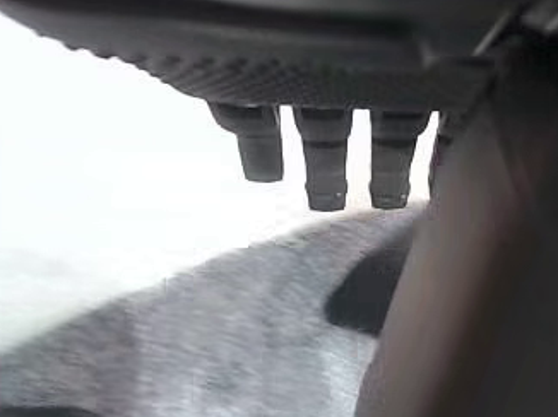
Estimate the camera's range to point (x=312, y=383). Measure in cm. Roughly is fine. Its depth is about 59 centimeters.
depth from camera for point (x=310, y=399)
Measure in cm. Roughly is fine. About 58 centimeters.
Give me the direct distance from point (x=538, y=286) to point (x=392, y=364). Measure in cm. Roughly is fine. About 4 centimeters.
Is point (x=392, y=364) or is point (x=498, y=303) the farther one from the camera? Point (x=392, y=364) is the farther one.
Estimate the camera's range to point (x=296, y=99). Measure in cm. Roughly is fine. Close to 9 centimeters.
How far does point (x=538, y=286) lie from the point of view of this shot? Measure in cm. Roughly is fine. It's 7 centimeters away.
depth of point (x=473, y=387)
Measure in cm. Roughly is fine. 8 centimeters, roughly.
Determine the distance from point (x=312, y=383) to point (x=473, y=387). Measure in cm. Roughly is fine. Somewhere around 54 centimeters.
